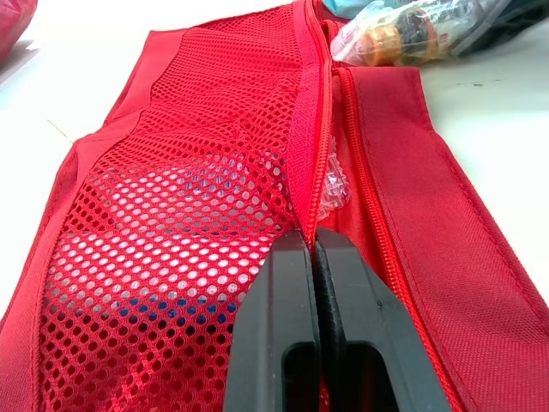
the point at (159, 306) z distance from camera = 9.5 cm
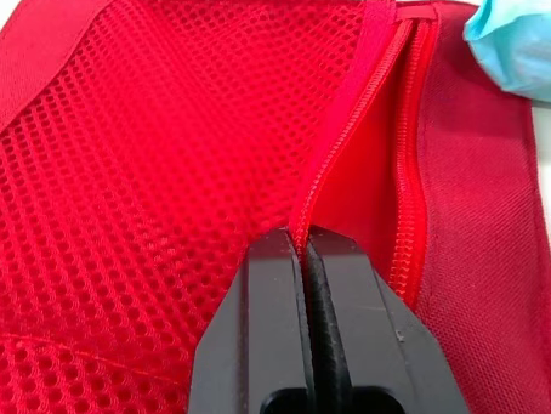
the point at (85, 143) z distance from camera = 13.4 cm
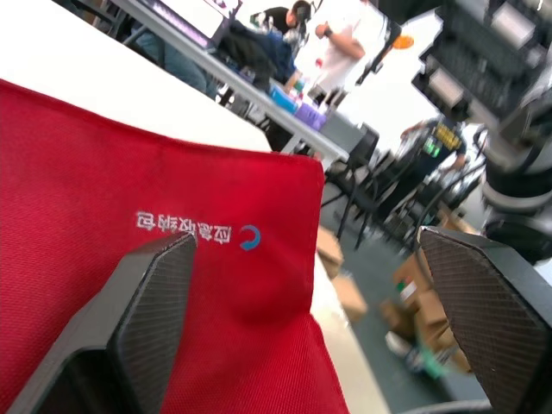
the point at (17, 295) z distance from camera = 7.7 cm
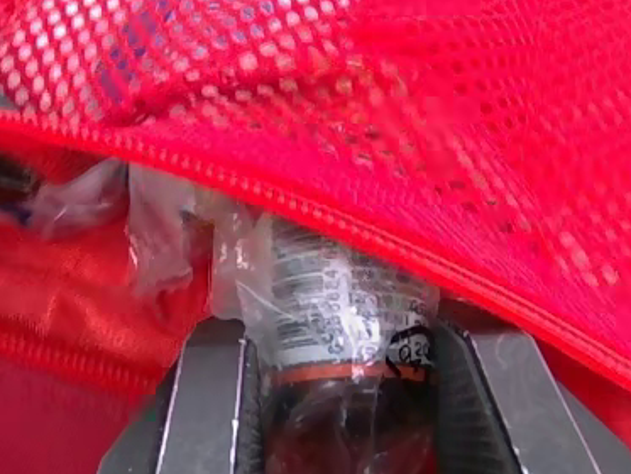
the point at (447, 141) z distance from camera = 11.0 cm
